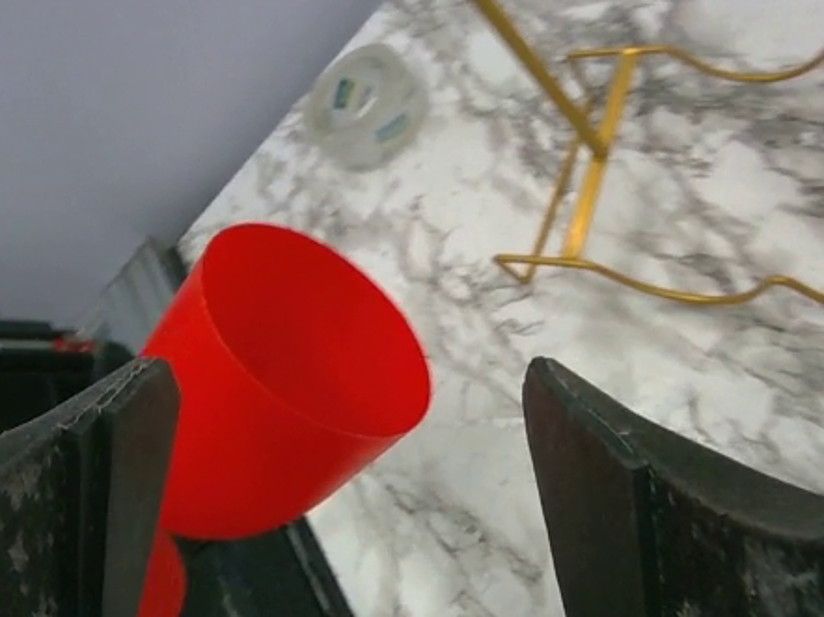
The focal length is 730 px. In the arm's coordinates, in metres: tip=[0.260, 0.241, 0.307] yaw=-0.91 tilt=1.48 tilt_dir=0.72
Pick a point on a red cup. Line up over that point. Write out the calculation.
Red cup: pixel (297, 358)
Spot straight below the gripper: (721, 595)
Offset right in the picture ≈ -0.068 m
Offset up in the picture ≈ 0.051 m
Picture right, in the arm's axes = (cos(yaw), sin(yaw)) = (cos(-0.91), sin(-0.91)) = (0.614, -0.790)
Picture up, in the arm's axes = (-sin(yaw), cos(yaw)) = (0.790, 0.614)
Move = offset right × picture right + offset up × picture up = -0.068 × (0.614, -0.790) + 0.051 × (0.790, 0.614) = (-0.001, 0.085) m
New position = tip + move = (0.260, 0.241) + (-0.001, 0.085) = (0.259, 0.326) m
Length of the move = √((-0.001)² + 0.085²) = 0.085 m
Lined up before moving (within 0.02 m)? 0.085 ≥ 0.02, so no
